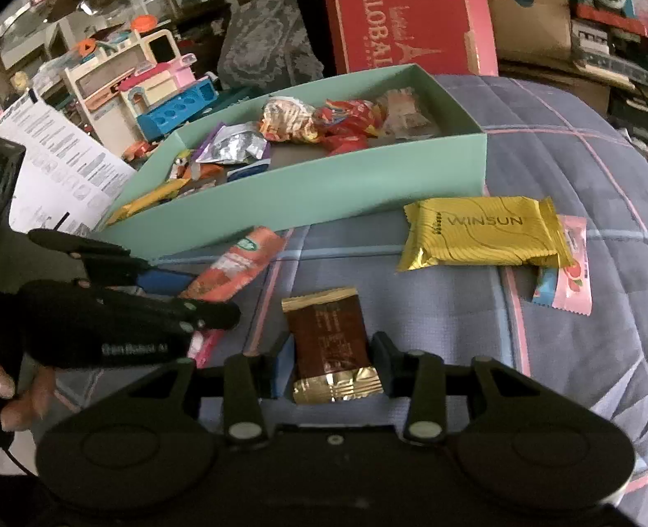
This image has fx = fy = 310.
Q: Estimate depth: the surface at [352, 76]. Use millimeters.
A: about 357 mm
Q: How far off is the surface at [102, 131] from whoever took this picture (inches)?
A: about 28.7 in
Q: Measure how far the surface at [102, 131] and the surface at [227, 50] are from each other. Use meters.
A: about 0.606 m
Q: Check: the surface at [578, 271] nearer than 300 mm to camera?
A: yes
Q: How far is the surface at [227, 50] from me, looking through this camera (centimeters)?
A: about 99.1 cm
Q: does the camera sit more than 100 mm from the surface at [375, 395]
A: yes
